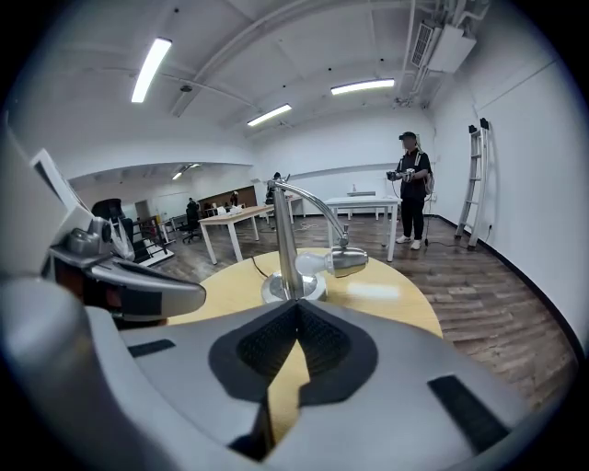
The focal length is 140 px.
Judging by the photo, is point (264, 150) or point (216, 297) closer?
point (216, 297)

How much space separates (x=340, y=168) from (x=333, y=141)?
85.6 cm

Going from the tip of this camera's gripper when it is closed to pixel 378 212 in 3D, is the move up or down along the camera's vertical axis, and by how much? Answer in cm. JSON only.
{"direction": "up", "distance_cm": 58.2}

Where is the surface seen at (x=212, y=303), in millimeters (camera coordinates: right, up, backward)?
(-210, -182, -296)

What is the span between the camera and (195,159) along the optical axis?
2.983 m

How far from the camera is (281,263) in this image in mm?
284

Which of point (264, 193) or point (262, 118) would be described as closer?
point (262, 118)

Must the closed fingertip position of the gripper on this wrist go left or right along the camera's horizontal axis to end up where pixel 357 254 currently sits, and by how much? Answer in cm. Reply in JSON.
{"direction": "right", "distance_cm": 11.7}

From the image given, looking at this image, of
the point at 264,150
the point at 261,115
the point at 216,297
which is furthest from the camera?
the point at 264,150

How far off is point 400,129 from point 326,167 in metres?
2.412

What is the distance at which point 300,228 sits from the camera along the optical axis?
356.6 centimetres

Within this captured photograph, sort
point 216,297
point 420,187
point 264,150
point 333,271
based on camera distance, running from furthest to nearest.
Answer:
point 264,150 > point 420,187 > point 216,297 > point 333,271

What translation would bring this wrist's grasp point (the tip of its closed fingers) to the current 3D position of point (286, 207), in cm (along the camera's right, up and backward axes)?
(-1.0, 9.8, -15.7)

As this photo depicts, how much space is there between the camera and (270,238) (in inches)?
120.47

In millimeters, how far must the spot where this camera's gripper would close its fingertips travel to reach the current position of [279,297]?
179

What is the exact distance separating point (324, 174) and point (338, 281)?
170.34 inches

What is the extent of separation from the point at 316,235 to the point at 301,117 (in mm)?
3697

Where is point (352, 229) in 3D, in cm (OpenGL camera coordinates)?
(125.0, 3.4, -289.4)

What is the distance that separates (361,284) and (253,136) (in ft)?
18.943

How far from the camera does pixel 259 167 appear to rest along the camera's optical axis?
5.062 metres

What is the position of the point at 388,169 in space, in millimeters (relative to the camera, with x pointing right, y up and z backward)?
(2569, 1692, -3224)

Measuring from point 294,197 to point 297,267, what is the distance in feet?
14.904

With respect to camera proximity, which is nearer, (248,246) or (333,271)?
(333,271)

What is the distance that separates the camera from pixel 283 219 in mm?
263

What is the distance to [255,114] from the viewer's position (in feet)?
10.421

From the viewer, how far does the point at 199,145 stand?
2999mm

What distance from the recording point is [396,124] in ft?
8.739
